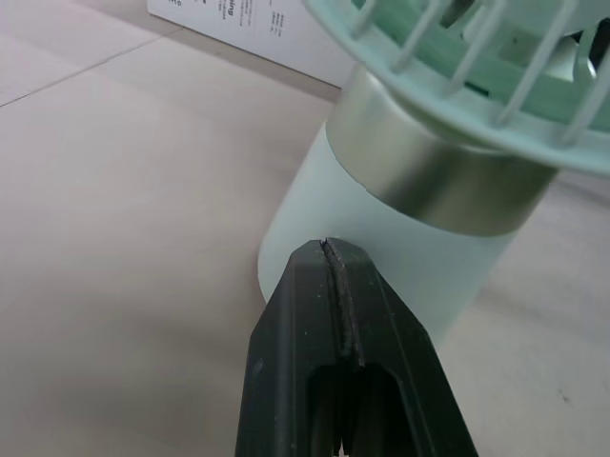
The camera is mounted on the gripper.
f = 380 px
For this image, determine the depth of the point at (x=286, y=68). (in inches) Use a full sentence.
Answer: The point at (x=286, y=68) sits 11.5 inches from the camera.
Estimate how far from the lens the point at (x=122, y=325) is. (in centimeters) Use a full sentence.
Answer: In camera coordinates, the point at (x=122, y=325) has a depth of 11.6 centimeters.
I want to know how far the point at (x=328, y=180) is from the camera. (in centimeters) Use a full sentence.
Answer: The camera sees the point at (x=328, y=180) at a depth of 10.3 centimeters.
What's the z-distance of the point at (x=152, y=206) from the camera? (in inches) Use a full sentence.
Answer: The z-distance from the camera to the point at (x=152, y=206) is 6.2 inches.
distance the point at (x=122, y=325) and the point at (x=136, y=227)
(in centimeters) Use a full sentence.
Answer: The direct distance between the point at (x=122, y=325) and the point at (x=136, y=227) works out to 4.4 centimeters.
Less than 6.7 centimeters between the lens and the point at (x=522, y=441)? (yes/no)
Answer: no
